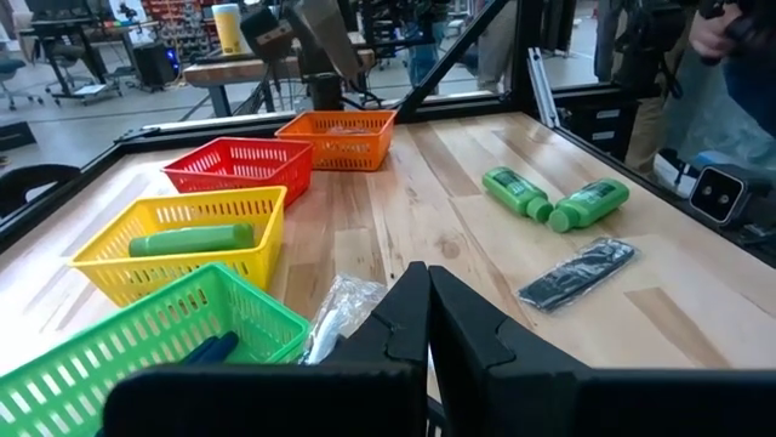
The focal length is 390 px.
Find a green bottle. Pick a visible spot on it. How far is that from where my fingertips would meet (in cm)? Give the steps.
Where the fingertips would meet: pixel (427, 291), depth: about 11.0 cm
Green bottle: pixel (513, 189), depth: about 49.2 cm
Forward = object depth - fingertip depth = 49.2 - 11.0 = 38.2 cm
Right of the fingertips: about 14.3 cm
Down from the fingertips: about -6.1 cm
Straight-line distance = sqrt(forward^2 + right^2 + down^2) = sqrt(38.2^2 + 14.3^2 + (-6.1)^2) = 41.2 cm
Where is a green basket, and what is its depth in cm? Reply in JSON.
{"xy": [55, 390], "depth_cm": 26.2}
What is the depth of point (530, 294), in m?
0.357
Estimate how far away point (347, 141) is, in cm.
62.3
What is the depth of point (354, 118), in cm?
71.7
